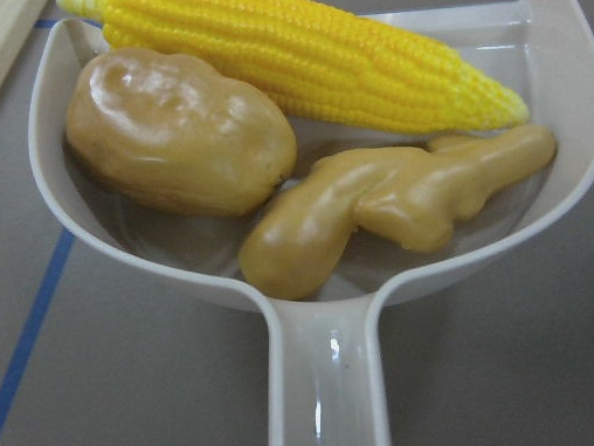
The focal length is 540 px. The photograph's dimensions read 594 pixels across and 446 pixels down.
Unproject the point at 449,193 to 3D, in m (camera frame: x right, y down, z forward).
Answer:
(0.057, -0.011, 0.205)

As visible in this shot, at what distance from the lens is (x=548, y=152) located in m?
0.216

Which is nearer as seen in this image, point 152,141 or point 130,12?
point 152,141

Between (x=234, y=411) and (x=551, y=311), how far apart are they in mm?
170

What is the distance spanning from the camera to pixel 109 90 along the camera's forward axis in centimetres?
20.7

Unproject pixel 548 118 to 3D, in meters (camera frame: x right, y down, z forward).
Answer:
(0.107, -0.044, 0.235)

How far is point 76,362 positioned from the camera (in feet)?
0.960

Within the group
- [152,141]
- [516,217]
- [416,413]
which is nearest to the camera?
[152,141]

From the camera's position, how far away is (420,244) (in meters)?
0.203

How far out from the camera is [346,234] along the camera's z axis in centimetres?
21.0

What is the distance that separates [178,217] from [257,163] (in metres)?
0.044

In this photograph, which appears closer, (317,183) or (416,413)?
(317,183)

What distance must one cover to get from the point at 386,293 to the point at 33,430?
0.219 m

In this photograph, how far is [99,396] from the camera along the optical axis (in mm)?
282

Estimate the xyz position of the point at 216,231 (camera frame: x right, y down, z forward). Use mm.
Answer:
(-34, 3, 227)

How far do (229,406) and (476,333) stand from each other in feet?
0.431

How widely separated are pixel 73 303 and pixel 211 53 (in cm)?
16.9

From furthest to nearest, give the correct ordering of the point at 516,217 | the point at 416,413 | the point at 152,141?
the point at 416,413 → the point at 516,217 → the point at 152,141

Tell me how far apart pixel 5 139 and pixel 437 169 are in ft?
1.027

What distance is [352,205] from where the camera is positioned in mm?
208

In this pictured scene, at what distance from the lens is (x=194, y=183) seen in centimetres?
20.4

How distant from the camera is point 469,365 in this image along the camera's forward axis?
0.270m

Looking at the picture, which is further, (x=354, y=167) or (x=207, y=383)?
(x=207, y=383)
